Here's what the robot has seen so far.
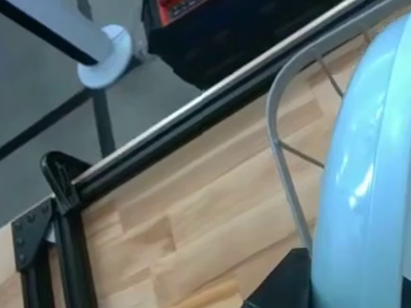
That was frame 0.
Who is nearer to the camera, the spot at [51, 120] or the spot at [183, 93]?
The spot at [183, 93] is nearer the lens.

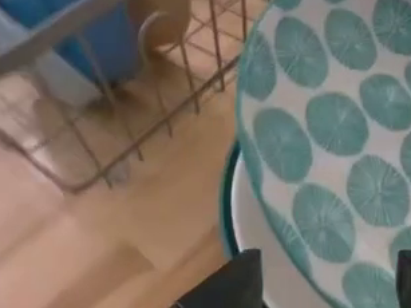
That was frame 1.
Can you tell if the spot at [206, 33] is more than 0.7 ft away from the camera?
Yes.

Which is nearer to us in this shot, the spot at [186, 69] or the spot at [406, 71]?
The closer one is the spot at [406, 71].

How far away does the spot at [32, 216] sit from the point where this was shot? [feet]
Depth: 1.1 ft.

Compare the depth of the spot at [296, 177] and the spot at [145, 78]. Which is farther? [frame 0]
Probably the spot at [145, 78].

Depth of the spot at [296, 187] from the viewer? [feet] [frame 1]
It's 0.5 ft away.

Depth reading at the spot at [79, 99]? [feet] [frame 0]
Around 6.3 ft.

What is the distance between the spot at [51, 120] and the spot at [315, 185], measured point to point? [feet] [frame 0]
Somewhere around 5.9 ft.

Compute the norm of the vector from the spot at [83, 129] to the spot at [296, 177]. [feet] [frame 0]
Looks like 5.2 ft.

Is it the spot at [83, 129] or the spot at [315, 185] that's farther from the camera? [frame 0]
Looks like the spot at [83, 129].

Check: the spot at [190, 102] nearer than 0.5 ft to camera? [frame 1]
No.

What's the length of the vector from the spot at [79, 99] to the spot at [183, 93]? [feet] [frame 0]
~1.8 ft

